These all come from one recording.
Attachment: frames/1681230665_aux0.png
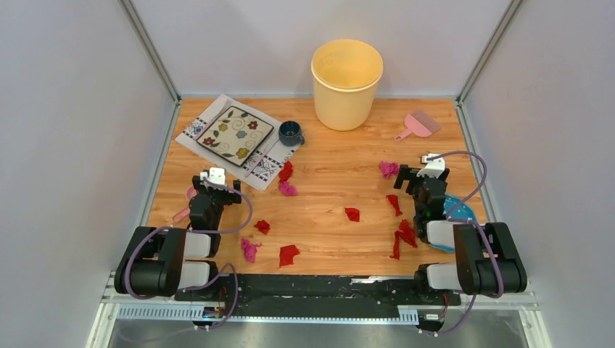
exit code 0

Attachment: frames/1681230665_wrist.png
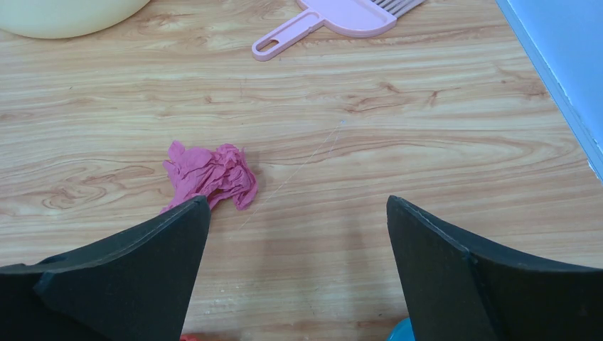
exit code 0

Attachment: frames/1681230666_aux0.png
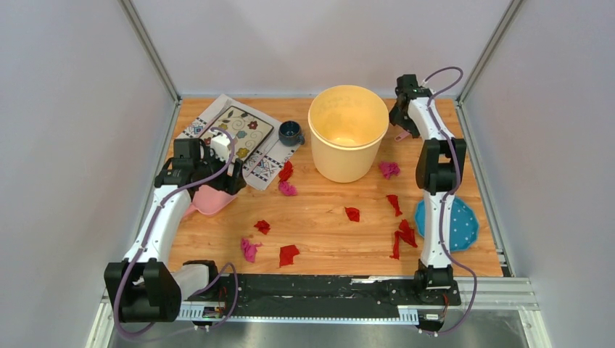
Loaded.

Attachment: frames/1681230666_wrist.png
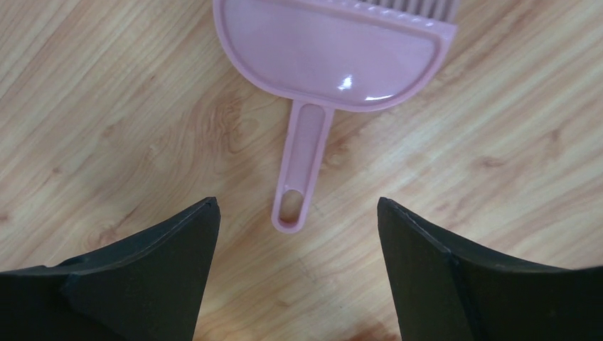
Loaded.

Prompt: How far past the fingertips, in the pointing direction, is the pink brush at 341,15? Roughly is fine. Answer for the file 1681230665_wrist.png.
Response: Approximately 232 mm

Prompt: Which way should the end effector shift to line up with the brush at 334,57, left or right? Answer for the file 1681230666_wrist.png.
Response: Right

